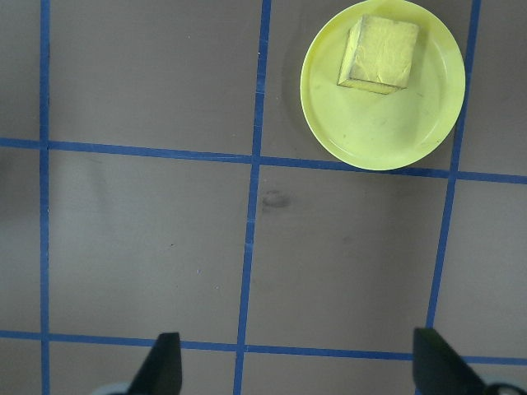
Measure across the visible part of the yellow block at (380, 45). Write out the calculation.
Real span: about 7.2 cm
Opposite edges: (371, 91), (386, 18)
Span in pixels = sqrt((386 - 371)^2 + (91 - 18)^2) = 75 px
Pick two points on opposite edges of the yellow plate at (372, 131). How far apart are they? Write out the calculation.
Real span: about 18.4 cm
Opposite edges: (300, 85), (464, 85)
Span in pixels = 464 - 300 = 164 px
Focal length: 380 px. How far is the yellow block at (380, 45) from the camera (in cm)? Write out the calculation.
Distance from the camera = focal length * real span / span in pixels = 380 * 7.2 / 75 = 36.5 cm
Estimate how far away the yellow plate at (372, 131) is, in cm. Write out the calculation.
Distance from the camera = focal length * real span / span in pixels = 380 * 18.4 / 164 = 42.6 cm
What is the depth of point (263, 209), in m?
0.456
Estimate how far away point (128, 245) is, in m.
0.458
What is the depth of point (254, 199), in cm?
45.3
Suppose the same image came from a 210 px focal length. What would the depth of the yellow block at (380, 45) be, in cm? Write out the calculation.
Distance from the camera = focal length * real span / span in pixels = 210 * 7.2 / 75 = 20.2 cm
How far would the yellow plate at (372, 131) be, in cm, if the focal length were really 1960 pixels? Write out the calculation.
Distance from the camera = focal length * real span / span in pixels = 1960 * 18.4 / 164 = 219.9 cm
